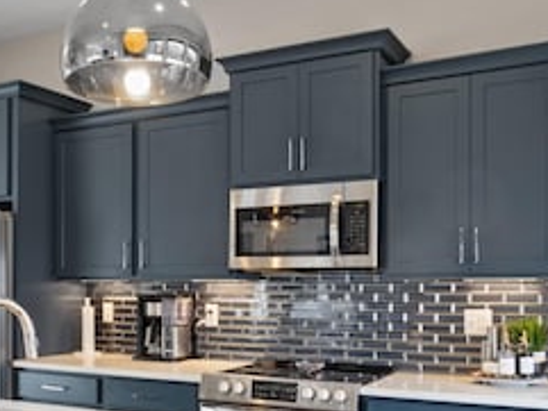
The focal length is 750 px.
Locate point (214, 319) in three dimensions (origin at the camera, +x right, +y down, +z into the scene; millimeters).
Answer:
(-353, 670, 4352)

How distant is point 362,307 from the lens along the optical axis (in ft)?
13.1

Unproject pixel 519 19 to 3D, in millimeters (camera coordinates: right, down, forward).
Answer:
(1129, -856, 3883)

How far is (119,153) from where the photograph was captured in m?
4.39

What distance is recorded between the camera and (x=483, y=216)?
3.50m

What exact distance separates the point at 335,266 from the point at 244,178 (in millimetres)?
667

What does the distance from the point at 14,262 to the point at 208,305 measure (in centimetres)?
115

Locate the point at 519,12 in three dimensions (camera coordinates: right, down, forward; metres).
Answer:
(1.13, -0.89, 3.88)

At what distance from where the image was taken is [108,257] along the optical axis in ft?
14.3

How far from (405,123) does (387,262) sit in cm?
65

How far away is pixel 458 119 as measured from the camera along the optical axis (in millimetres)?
3585

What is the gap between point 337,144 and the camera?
373cm

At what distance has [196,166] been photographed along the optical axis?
13.7 ft

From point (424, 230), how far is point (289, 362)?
102cm

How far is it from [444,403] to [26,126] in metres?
2.79

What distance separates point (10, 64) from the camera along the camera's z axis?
5.21 metres

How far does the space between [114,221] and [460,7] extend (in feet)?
7.00

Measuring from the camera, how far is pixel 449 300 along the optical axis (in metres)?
3.82
